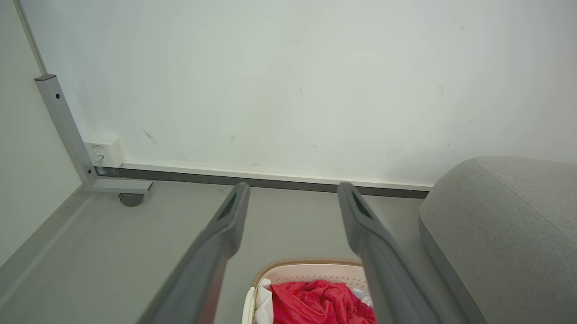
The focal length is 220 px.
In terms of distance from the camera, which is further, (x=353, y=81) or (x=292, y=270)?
(x=353, y=81)

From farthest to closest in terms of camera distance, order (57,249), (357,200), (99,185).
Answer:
(99,185), (57,249), (357,200)

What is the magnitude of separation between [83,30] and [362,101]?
788 mm

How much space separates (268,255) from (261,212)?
168 millimetres

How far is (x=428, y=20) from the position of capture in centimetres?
56.0

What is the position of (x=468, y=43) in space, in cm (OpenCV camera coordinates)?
(50.3, -35.8, 59.1)

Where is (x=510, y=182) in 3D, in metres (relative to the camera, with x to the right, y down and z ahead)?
(0.481, 0.024, 0.458)

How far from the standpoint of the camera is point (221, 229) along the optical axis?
78 millimetres

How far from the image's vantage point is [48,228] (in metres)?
0.53

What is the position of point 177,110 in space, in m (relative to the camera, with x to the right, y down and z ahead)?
(-0.341, -0.189, 0.669)

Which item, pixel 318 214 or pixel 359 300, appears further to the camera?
pixel 318 214

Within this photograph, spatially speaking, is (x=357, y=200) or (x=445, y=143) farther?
(x=445, y=143)

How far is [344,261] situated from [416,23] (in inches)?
24.76

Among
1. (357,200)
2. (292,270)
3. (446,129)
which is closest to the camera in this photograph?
(357,200)

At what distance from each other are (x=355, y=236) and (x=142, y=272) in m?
0.64

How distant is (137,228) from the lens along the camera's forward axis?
24.79 inches

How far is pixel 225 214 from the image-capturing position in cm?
8.7

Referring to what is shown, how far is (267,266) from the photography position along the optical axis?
424 mm

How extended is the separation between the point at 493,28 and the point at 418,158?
1.399 feet

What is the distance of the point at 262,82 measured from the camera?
0.63 m

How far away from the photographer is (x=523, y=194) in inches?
16.86

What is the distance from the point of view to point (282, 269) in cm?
44.3

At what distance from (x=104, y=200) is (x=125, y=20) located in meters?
0.54
